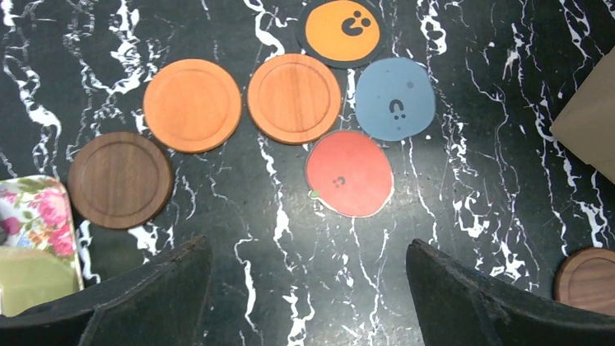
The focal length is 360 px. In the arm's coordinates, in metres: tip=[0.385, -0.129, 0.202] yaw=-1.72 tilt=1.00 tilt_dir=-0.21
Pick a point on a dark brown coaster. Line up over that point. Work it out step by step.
Dark brown coaster: at (598, 287)
Spot straight below the gripper: (290, 243)
Offset right in the image: about 0.305 m
Offset up in the image: about -0.042 m
Image right, in the arm's axes = (cos(yaw), sin(yaw)) = (cos(-1.72), sin(-1.72)) = (-0.149, -0.989)
Image up, in the arm's axes = (-sin(yaw), cos(yaw)) = (0.989, -0.149)
Move = offset right * image right + offset up * image up = 0.305 * (-0.149, -0.989) + (-0.042) * (0.989, -0.149) = (-0.087, -0.295) m
Target = tip + move = (0.385, -0.129) + (-0.087, -0.295) = (0.298, -0.424) m
Length of the move = sqrt((-0.087)^2 + (-0.295)^2) = 0.308 m
Lined up before the move (within 0.02 m)? 0.308 >= 0.02, so no
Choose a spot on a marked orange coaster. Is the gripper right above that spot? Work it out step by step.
Marked orange coaster: at (193, 102)
Spot straight below the gripper: (290, 243)
Offset right in the image: about -0.093 m
Offset up in the image: about 0.131 m
Image right, in the arm's axes = (cos(yaw), sin(yaw)) = (cos(-1.72), sin(-1.72)) = (-0.149, -0.989)
Image up, in the arm's axes = (-sin(yaw), cos(yaw)) = (0.989, -0.149)
Move = offset right * image right + offset up * image up = -0.093 * (-0.149, -0.989) + 0.131 * (0.989, -0.149) = (0.143, 0.072) m
Target = tip + move = (0.385, -0.129) + (0.143, 0.072) = (0.528, -0.057) m
Length of the move = sqrt(0.143^2 + 0.072^2) = 0.160 m
Lined up (within 0.02 m)? 0.160 >= 0.02, so no
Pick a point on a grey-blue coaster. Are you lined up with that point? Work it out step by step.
Grey-blue coaster: at (396, 103)
Spot straight below the gripper: (290, 243)
Offset right in the image: about 0.103 m
Offset up in the image: about 0.140 m
Image right, in the arm's axes = (cos(yaw), sin(yaw)) = (cos(-1.72), sin(-1.72)) = (-0.149, -0.989)
Image up, in the arm's axes = (-sin(yaw), cos(yaw)) = (0.989, -0.149)
Move = offset right * image right + offset up * image up = 0.103 * (-0.149, -0.989) + 0.140 * (0.989, -0.149) = (0.123, -0.123) m
Target = tip + move = (0.385, -0.129) + (0.123, -0.123) = (0.508, -0.252) m
Length of the move = sqrt(0.123^2 + (-0.123)^2) = 0.174 m
Lined up (within 0.02 m)? 0.174 >= 0.02, so no
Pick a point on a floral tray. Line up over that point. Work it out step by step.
Floral tray: at (25, 202)
Spot straight below the gripper: (290, 243)
Offset right in the image: about -0.237 m
Offset up in the image: about 0.034 m
Image right, in the arm's axes = (cos(yaw), sin(yaw)) = (cos(-1.72), sin(-1.72)) = (-0.149, -0.989)
Image up, in the arm's axes = (-sin(yaw), cos(yaw)) = (0.989, -0.149)
Move = offset right * image right + offset up * image up = -0.237 * (-0.149, -0.989) + 0.034 * (0.989, -0.149) = (0.069, 0.229) m
Target = tip + move = (0.385, -0.129) + (0.069, 0.229) = (0.454, 0.100) m
Length of the move = sqrt(0.069^2 + 0.229^2) = 0.239 m
Lined up before the move (within 0.02 m)? 0.239 >= 0.02, so no
